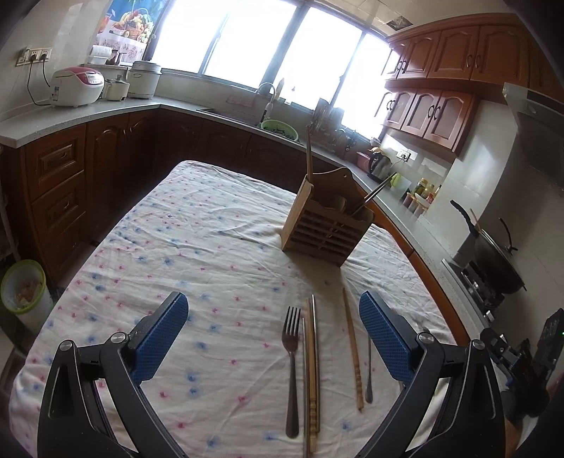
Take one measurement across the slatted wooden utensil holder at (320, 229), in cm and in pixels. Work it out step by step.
Real size ≈ 19.0 cm
Edge pixels: (313, 256), (350, 171)
Size in the image = √((350 − 313)² + (256 − 171)²) = 93 px
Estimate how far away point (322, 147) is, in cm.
176.7
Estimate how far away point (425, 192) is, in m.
1.235
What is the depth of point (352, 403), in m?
0.199
